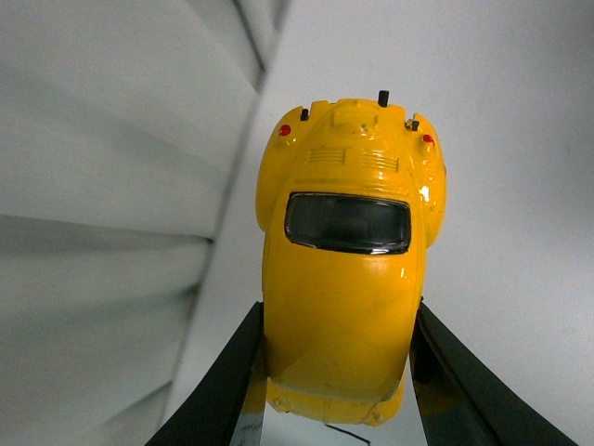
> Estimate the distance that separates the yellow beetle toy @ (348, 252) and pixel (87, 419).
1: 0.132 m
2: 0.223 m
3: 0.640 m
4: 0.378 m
2: 0.223 m
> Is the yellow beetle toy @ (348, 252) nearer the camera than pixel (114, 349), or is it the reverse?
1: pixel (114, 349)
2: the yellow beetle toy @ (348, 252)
2: the yellow beetle toy @ (348, 252)
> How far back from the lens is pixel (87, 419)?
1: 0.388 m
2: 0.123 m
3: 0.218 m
3: 0.218 m
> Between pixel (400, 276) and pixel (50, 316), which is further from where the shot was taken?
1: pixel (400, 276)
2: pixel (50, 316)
2: pixel (50, 316)
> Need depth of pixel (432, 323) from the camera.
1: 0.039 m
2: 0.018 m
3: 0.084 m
3: 0.084 m
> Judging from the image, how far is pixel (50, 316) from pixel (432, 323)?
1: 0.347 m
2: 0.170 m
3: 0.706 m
2: 0.170 m
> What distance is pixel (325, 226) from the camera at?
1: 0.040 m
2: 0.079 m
2: 0.079 m
